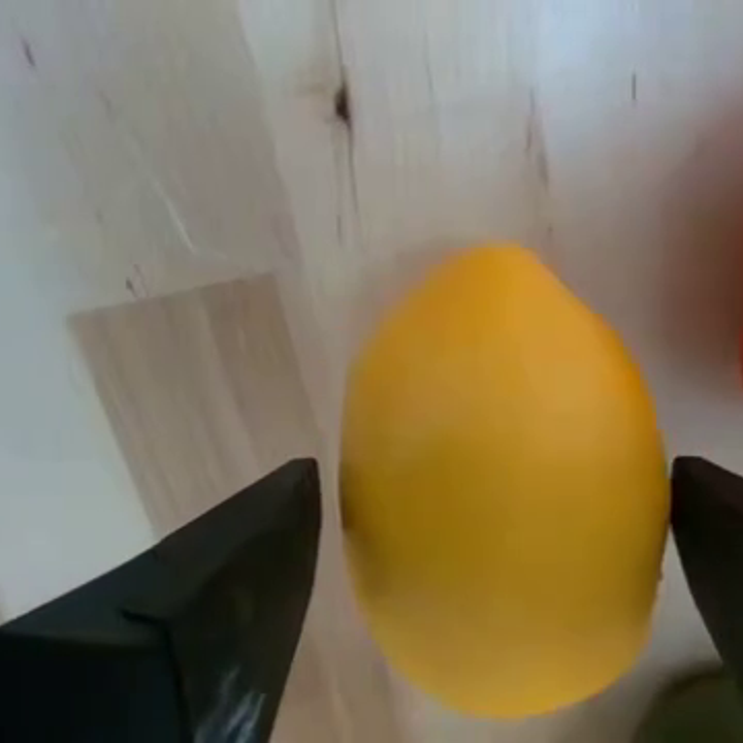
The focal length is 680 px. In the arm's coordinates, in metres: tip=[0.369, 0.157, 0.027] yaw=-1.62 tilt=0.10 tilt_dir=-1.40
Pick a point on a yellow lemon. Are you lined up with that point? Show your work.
Yellow lemon: at (502, 475)
Spot straight below the gripper: (498, 489)
Offset right in the picture ≈ -0.003 m
Offset up in the picture ≈ 0.012 m
Picture right, in the arm's axes = (cos(yaw), sin(yaw)) = (cos(-1.62), sin(-1.62)) = (-0.049, -0.999)
Picture up, in the arm's axes = (-sin(yaw), cos(yaw)) = (0.999, -0.049)
Move = offset right × picture right + offset up × picture up = -0.003 × (-0.049, -0.999) + 0.012 × (0.999, -0.049) = (0.012, 0.002) m
New position = tip + move = (0.369, 0.157) + (0.012, 0.002) = (0.381, 0.159) m
Length of the move = √(0.012² + 0.002²) = 0.012 m
Lined up (within 0.02 m)? 0.012 < 0.02, so yes
